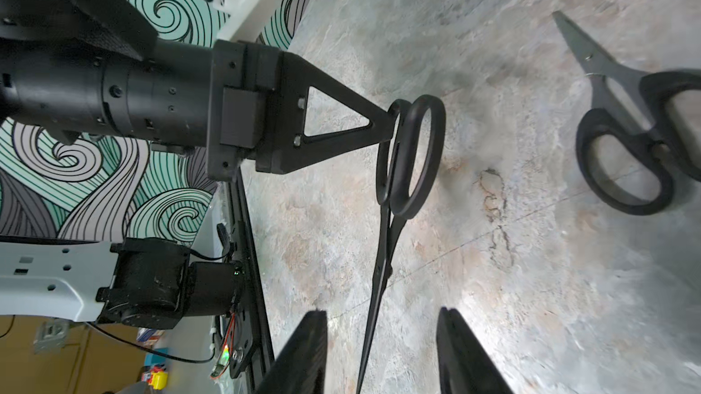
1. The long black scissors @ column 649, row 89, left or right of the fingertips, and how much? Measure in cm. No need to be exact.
Estimate: 12 cm to the right.
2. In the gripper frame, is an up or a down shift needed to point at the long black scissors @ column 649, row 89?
Move up.
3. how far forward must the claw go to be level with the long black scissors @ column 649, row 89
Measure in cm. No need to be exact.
7 cm from the fingertips.
